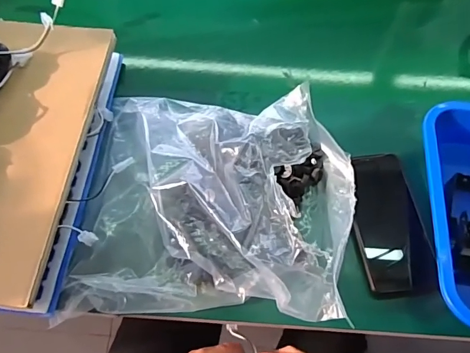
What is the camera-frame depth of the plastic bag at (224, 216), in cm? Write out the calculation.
Edges: (91, 203), (356, 203)
Physical size across the view ≈ 27.4 cm
Apparent size = 356 − 91 = 265 px
Focal length ≈ 410 px
Distance = focal length × physical size ÷ apparent size = 410 × 27.4 ÷ 265 = 42.4 cm
